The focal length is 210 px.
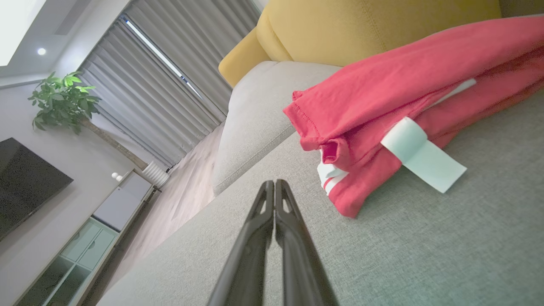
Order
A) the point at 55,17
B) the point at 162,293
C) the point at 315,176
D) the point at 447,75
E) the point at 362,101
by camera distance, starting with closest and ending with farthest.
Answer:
1. the point at 447,75
2. the point at 362,101
3. the point at 315,176
4. the point at 162,293
5. the point at 55,17

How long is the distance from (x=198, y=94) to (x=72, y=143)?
1833mm

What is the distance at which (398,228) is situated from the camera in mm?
154

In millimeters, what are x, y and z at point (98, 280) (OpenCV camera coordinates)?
(-1767, 1133, 2059)

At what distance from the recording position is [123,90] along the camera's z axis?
3.261 m

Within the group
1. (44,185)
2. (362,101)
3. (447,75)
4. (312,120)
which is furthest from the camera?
(44,185)

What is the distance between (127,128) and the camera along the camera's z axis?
11.507 feet

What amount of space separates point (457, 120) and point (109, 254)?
2567 mm

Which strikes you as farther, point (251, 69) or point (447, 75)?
point (251, 69)

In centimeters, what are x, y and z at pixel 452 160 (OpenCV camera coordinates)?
(13.1, -0.7, 14.9)

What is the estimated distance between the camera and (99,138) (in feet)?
9.848

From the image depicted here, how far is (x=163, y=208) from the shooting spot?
2.281 m

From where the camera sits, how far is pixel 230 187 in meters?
0.434

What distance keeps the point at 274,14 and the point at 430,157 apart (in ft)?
4.042

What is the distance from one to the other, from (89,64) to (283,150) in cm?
412.1

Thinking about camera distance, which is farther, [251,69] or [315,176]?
[251,69]

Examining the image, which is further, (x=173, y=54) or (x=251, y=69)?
(x=173, y=54)

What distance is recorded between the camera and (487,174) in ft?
0.456

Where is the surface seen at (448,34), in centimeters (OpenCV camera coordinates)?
(15.8, -12.1, 17.9)

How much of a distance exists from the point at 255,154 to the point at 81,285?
2.157 metres

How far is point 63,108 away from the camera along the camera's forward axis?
263.4cm

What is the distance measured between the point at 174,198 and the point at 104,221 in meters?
0.698

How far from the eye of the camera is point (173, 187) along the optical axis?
8.852 ft
